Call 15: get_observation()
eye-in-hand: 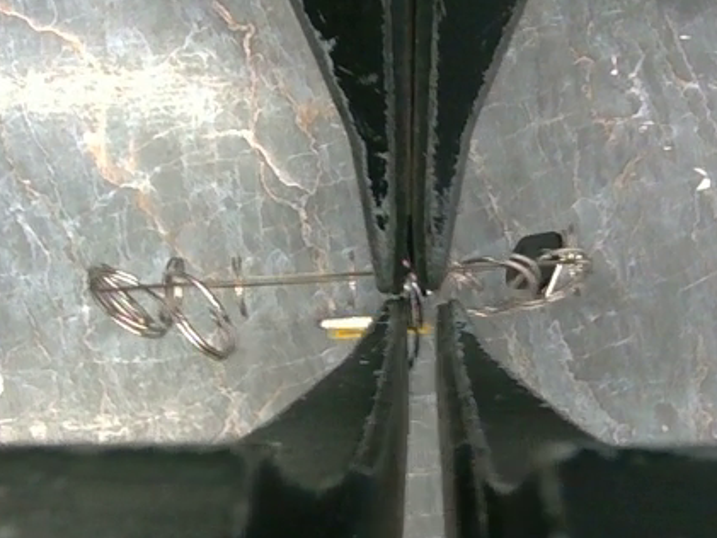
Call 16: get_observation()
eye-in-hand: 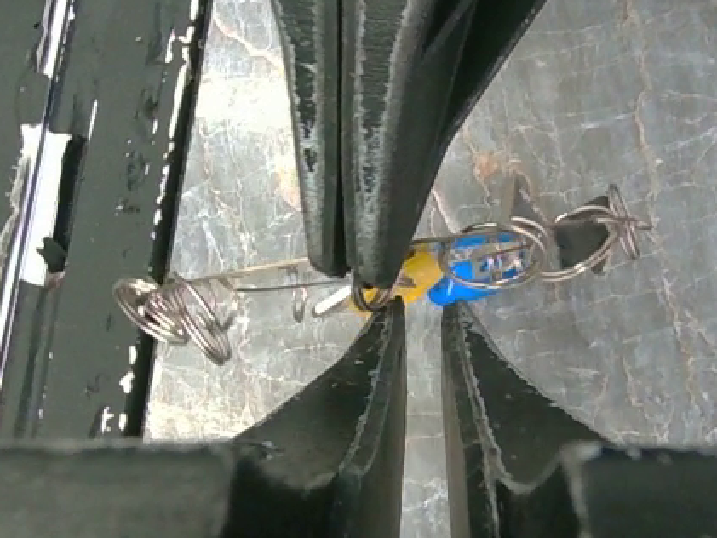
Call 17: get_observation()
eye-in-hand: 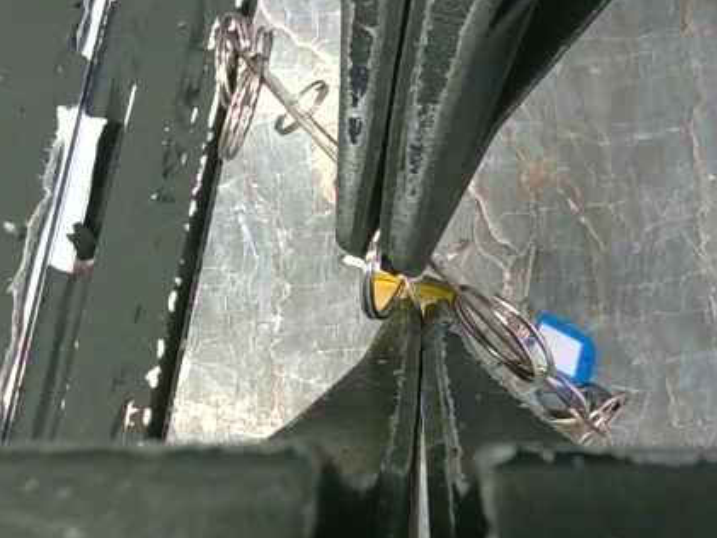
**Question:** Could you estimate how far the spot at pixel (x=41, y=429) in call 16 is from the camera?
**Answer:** Approx. 0.342 m

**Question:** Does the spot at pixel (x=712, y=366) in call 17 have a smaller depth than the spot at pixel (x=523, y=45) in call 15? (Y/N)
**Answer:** Y

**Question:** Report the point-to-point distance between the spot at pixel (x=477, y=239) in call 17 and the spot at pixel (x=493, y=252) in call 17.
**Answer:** Approx. 0.009 m

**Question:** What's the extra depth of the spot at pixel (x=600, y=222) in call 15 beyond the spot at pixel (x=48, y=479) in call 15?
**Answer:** Approx. 0.310 m

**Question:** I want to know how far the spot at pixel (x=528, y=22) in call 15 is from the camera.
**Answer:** Approx. 0.343 m

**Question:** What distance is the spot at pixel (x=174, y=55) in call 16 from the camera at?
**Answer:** Approx. 0.345 m

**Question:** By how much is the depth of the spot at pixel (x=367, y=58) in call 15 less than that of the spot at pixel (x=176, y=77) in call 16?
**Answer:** 0.244 m

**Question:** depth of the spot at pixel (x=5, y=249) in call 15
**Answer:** Approx. 0.323 m

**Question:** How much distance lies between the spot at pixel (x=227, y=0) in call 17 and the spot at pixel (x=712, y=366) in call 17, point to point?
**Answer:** Approx. 0.266 m

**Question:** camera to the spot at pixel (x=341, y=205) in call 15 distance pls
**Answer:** Approx. 0.335 m

